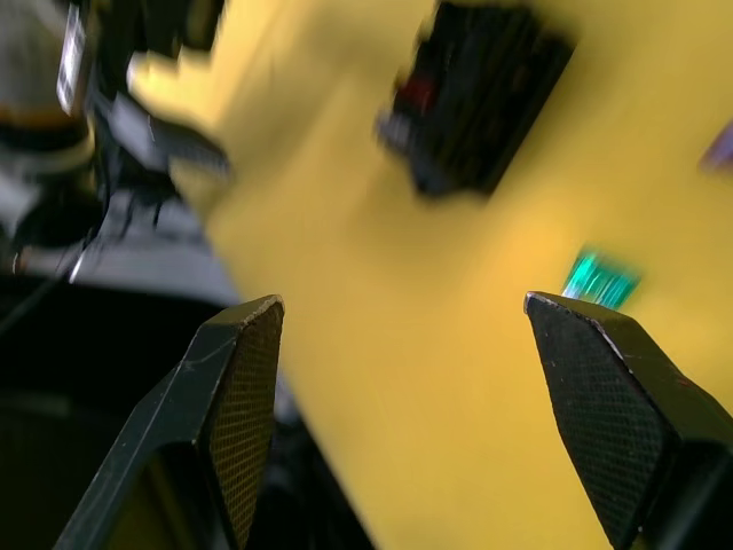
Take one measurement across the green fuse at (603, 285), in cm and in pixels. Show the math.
True span: about 1.8 cm
Edge pixels: (571, 269), (626, 297)
Span in the image = sqrt((626 - 571)^2 + (297 - 269)^2) = 62 px
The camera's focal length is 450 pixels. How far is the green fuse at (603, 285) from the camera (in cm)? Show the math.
Distance = focal length * true span / span in the image = 450 * 1.8 / 62 = 13.1 cm
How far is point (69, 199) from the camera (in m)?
0.332
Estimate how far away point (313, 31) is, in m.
0.279
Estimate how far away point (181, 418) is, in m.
0.060
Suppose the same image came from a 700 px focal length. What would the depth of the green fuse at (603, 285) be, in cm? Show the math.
Distance = focal length * true span / span in the image = 700 * 1.8 / 62 = 20.3 cm
